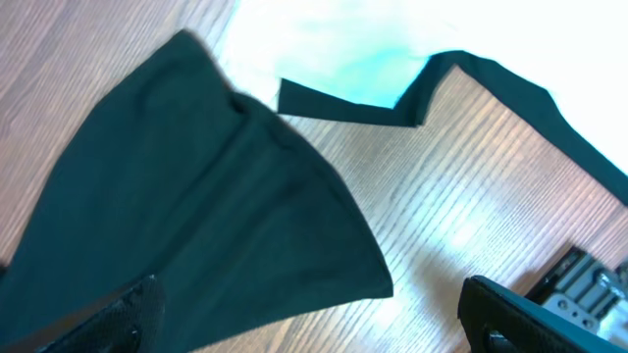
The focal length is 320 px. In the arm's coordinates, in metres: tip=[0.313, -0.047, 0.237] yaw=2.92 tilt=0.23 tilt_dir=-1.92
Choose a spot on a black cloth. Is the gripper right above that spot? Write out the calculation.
Black cloth: at (192, 197)
Spot straight below the gripper: (305, 163)
Offset right in the picture ≈ -0.117 m
Offset up in the picture ≈ -0.036 m
Picture right, in the arm's axes = (cos(yaw), sin(yaw)) = (cos(2.92), sin(2.92)) = (-0.976, 0.220)
Picture up, in the arm's axes = (-sin(yaw), cos(yaw)) = (-0.220, -0.976)
Move = offset right × picture right + offset up × picture up = -0.117 × (-0.976, 0.220) + (-0.036) × (-0.220, -0.976) = (0.122, 0.009) m
Target = tip + move = (0.313, -0.047) + (0.122, 0.009) = (0.435, -0.038) m
Distance to move = √(0.122² + 0.009²) = 0.122 m
Lined up (within 0.02 m)? 0.122 ≥ 0.02, so no
